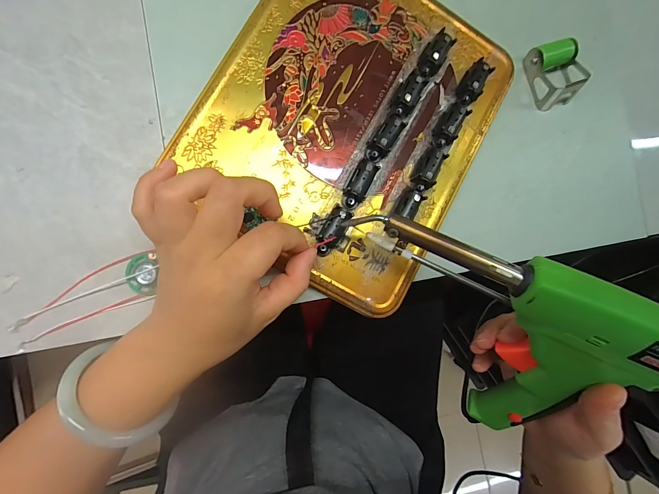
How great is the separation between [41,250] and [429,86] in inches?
11.52

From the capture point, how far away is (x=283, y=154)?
0.716 feet

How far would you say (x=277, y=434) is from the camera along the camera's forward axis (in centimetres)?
31.0

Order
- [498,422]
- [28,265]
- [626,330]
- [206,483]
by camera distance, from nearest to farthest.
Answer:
[626,330] < [28,265] < [498,422] < [206,483]

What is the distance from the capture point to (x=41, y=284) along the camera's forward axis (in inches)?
8.01

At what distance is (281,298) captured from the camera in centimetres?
18.8

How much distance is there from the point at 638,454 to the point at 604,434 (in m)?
0.513

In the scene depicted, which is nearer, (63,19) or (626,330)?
(626,330)

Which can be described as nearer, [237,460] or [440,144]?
[440,144]

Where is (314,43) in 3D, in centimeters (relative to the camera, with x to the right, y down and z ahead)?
(-1.1, -14.5, 22.3)

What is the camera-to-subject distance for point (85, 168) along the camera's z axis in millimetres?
209

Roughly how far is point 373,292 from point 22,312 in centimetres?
23.0

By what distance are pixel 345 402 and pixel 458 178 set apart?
27.8 cm

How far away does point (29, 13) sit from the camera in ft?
0.675

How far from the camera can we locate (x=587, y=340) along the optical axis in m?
0.165

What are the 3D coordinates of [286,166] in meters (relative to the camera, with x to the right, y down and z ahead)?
(-0.030, -0.056, 0.219)

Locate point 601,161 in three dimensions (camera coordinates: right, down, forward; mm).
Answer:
(239, -75, 275)

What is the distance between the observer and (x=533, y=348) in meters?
0.187

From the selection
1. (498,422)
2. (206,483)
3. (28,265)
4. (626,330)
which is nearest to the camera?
(626,330)

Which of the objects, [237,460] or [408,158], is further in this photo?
[237,460]

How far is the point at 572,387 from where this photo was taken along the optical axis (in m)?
0.191

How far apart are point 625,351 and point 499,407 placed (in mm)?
101

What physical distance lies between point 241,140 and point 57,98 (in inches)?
4.83
